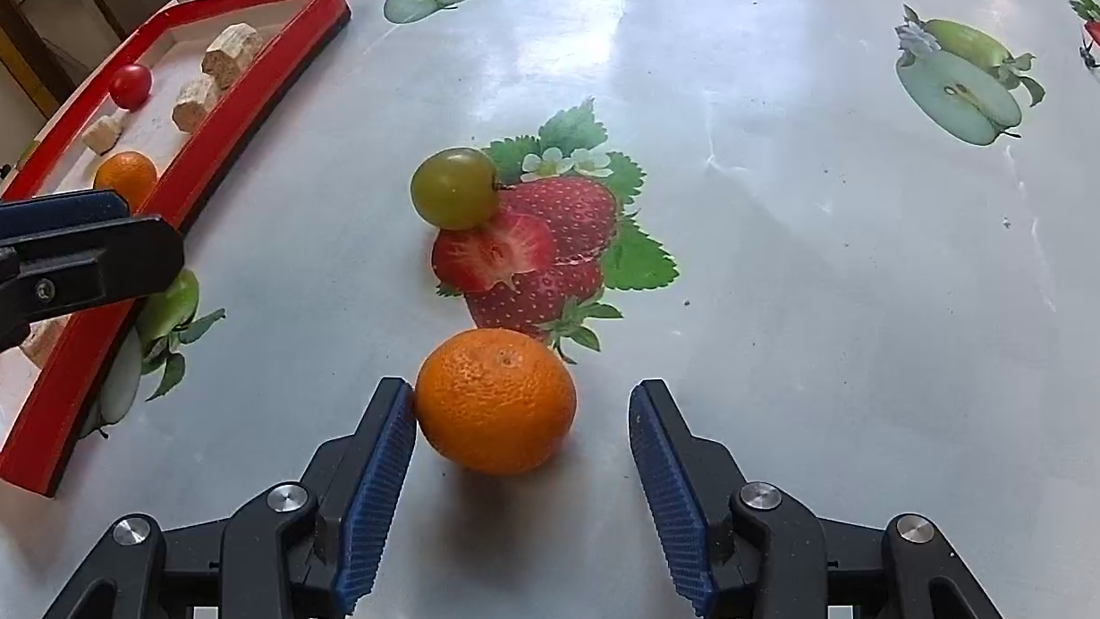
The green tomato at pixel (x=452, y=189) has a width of 2.7 centimeters.
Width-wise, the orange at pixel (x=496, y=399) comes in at 3.5 centimeters.
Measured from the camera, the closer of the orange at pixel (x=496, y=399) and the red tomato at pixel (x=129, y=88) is the orange.
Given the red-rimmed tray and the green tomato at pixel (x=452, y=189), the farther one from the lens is the red-rimmed tray.
